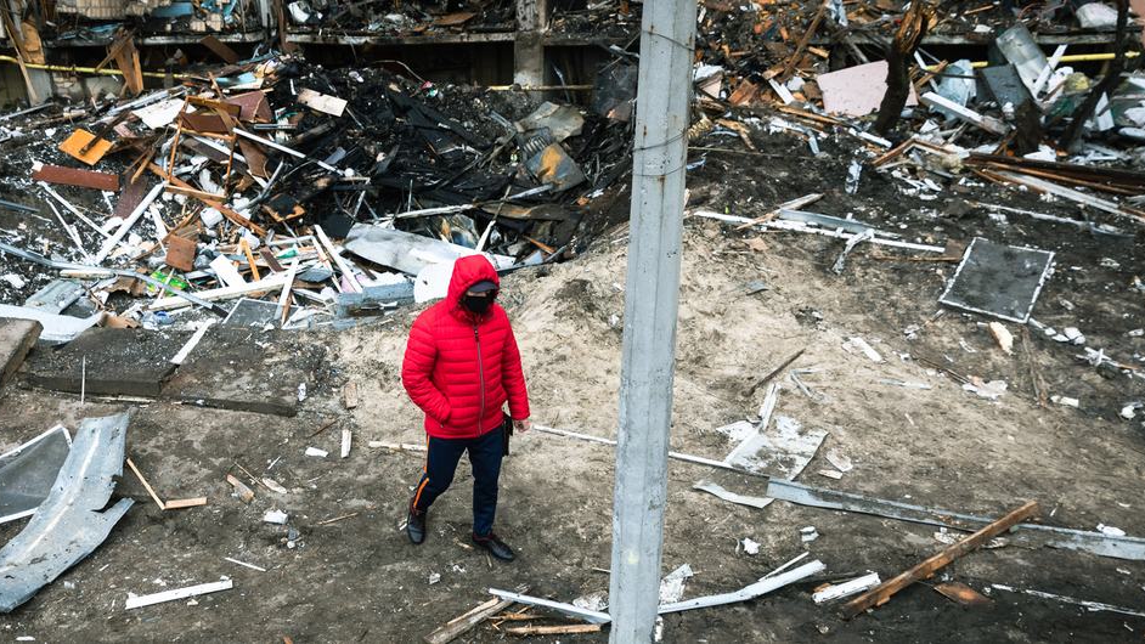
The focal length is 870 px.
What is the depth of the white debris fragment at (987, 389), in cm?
660.9
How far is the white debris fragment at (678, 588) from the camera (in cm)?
468.4
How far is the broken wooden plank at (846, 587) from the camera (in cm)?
453.1
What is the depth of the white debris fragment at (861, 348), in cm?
709.4
